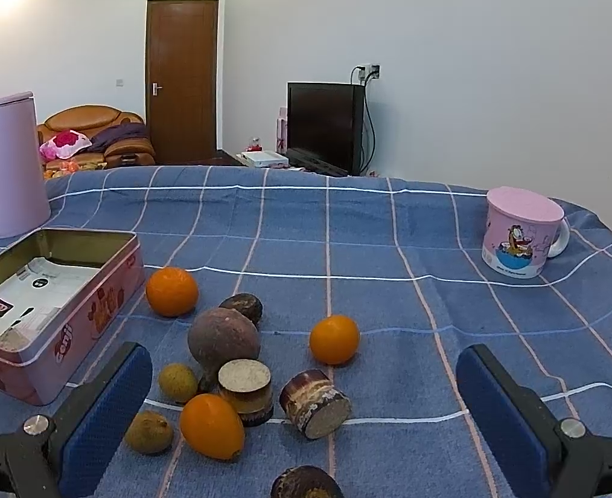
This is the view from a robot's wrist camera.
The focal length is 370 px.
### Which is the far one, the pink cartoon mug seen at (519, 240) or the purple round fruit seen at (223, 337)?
the pink cartoon mug

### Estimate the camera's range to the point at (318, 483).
~0.150 m

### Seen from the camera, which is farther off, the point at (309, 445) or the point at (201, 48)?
the point at (201, 48)

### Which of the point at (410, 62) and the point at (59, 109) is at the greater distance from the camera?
the point at (59, 109)

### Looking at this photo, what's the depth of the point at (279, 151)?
~2.518 m

